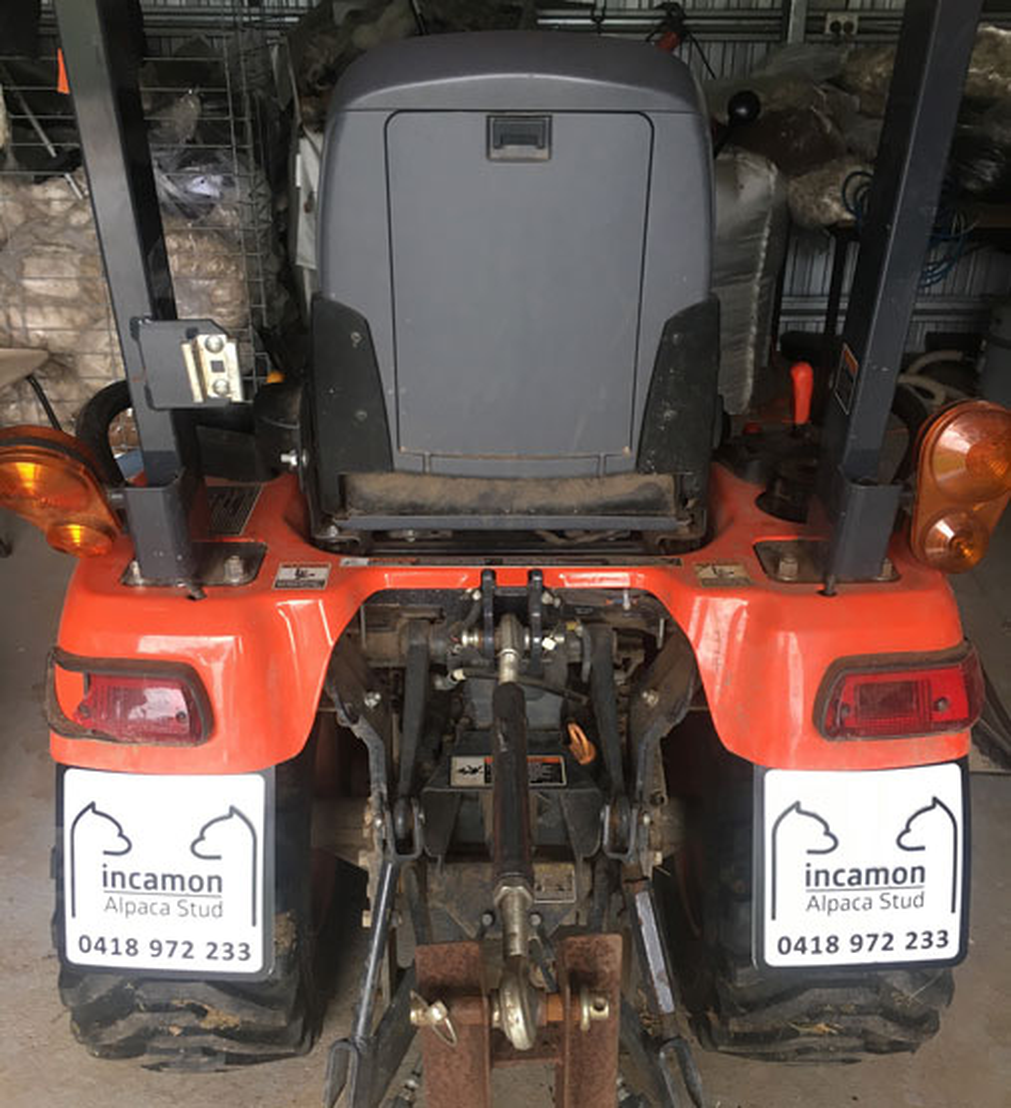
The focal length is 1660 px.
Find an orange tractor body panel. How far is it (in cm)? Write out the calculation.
Pixel: (698, 594)
Endpoints: (60, 642), (962, 634)
Size in the image = √((962 − 60)² + (642 − 634)²) = 902 px
True size ≈ 103.0 cm
Distance from the camera = focal length × true size / size in the image = 1660 × 103.0 / 902 = 189.6 cm
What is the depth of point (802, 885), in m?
1.939
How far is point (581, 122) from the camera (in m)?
1.723
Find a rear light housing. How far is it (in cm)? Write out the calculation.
Pixel: (900, 696)
Endpoints: (816, 706), (982, 686)
Size in the image = √((982 − 816)² + (706 − 686)²) = 167 px
True size ≈ 19.0 cm
Distance from the camera = focal length × true size / size in the image = 1660 × 19.0 / 167 = 188.9 cm
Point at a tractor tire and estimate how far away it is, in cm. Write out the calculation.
Pixel: (774, 993)
Endpoints: (678, 857), (870, 1053)
Size in the image = √((870 − 678)² + (1053 − 857)²) = 274 px
True size ≈ 34.6 cm
Distance from the camera = focal length × true size / size in the image = 1660 × 34.6 / 274 = 209.6 cm
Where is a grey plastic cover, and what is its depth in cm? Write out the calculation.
Pixel: (515, 244)
Endpoints: (511, 475), (519, 32)
Size in the image = √((519 − 511)² + (475 − 32)²) = 443 px
True size ≈ 47.2 cm
Distance from the camera = focal length × true size / size in the image = 1660 × 47.2 / 443 = 176.9 cm
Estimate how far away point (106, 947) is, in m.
1.970
